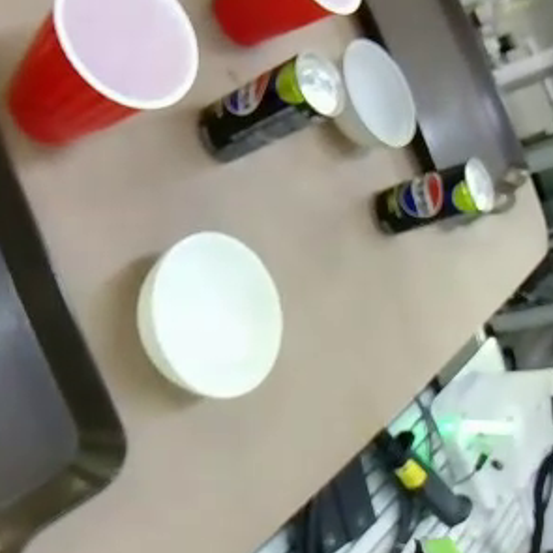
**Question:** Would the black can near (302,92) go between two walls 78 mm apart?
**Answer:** Yes.

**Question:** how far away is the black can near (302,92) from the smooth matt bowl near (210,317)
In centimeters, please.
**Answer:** It comes to 16.8 cm.

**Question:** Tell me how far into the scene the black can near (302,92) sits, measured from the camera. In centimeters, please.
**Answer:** It's 45.1 cm away.

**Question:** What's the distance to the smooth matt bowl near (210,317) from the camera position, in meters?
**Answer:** The depth is 0.456 m.

